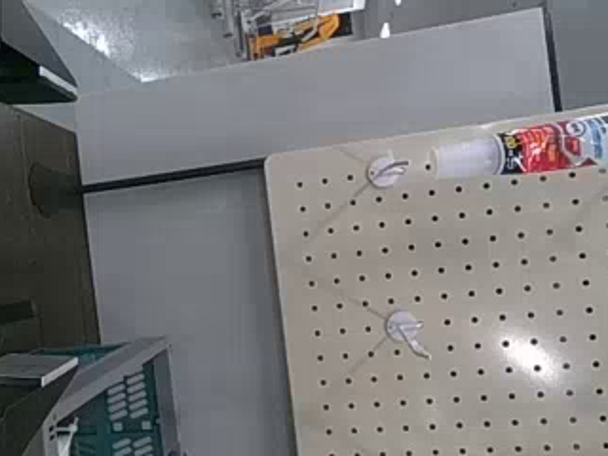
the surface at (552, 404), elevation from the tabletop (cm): 3.1
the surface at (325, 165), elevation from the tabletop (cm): 3.2
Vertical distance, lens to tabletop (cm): 51.4
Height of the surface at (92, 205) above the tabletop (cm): 0.0
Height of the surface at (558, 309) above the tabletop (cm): 3.1
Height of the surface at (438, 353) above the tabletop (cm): 3.3
